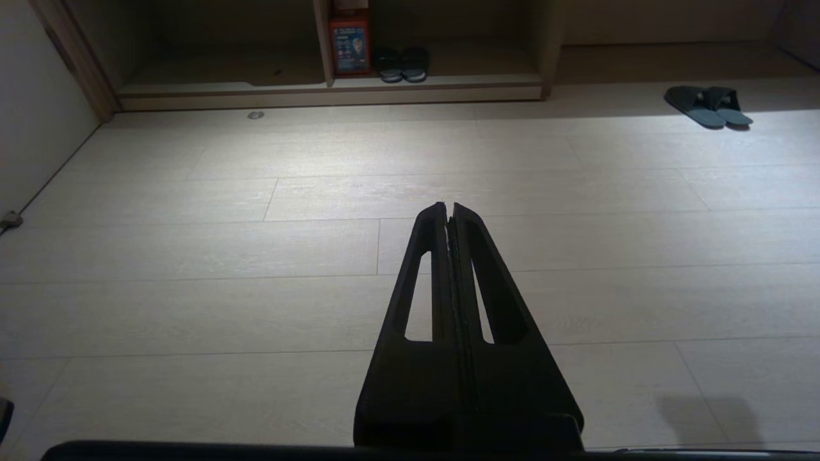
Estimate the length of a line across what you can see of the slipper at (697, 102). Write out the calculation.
True span: about 23.3 cm
Endpoints: (673, 87), (725, 121)
Apparent span = sqrt((725 - 673)^2 + (121 - 87)^2) = 62 px
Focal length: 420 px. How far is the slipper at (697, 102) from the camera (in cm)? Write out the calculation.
Distance = focal length * true span / apparent span = 420 * 23.3 / 62 = 157.8 cm
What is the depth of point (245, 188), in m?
1.229
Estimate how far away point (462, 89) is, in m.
1.552
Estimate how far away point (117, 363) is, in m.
0.832
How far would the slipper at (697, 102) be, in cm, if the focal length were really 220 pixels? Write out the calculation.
Distance = focal length * true span / apparent span = 220 * 23.3 / 62 = 82.7 cm
